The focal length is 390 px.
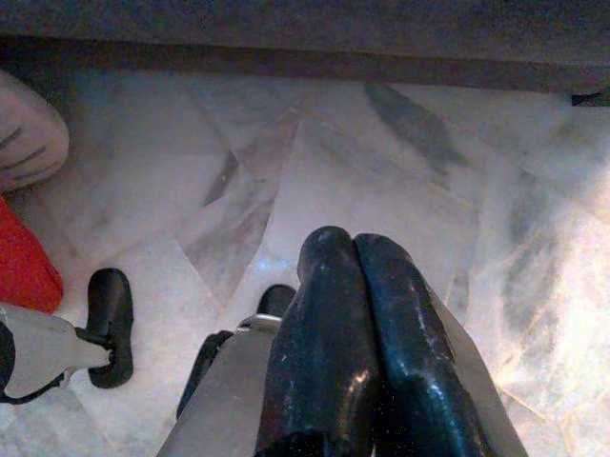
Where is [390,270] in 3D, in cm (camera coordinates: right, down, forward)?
(1.6, 0.9, 7.1)

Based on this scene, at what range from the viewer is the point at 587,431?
2.030ft

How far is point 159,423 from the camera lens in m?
0.632

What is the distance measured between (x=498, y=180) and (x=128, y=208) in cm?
63.1

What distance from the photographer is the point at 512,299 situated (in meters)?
0.634

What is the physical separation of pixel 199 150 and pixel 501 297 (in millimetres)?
566

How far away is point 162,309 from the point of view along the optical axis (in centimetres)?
64.4

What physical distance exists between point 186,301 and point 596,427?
2.313 feet

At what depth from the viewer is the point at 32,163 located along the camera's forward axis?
560 millimetres

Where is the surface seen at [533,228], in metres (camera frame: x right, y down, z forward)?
(0.385, 0.013, 0.634)

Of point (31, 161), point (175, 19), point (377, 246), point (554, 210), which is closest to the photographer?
point (377, 246)

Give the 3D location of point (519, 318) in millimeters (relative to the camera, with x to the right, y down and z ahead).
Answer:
(363, 164, 632)

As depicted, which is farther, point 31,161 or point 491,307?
point 491,307

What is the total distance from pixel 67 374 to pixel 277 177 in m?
0.401

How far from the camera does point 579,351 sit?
625 mm

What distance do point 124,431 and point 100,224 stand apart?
0.350 m

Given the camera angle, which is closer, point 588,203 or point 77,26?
point 77,26

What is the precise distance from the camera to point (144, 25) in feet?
1.131

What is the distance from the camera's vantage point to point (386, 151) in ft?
2.108

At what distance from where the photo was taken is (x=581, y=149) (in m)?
0.637

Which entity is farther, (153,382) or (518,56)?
(153,382)

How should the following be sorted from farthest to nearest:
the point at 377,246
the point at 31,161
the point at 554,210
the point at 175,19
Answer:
1. the point at 554,210
2. the point at 31,161
3. the point at 175,19
4. the point at 377,246

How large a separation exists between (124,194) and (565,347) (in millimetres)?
784
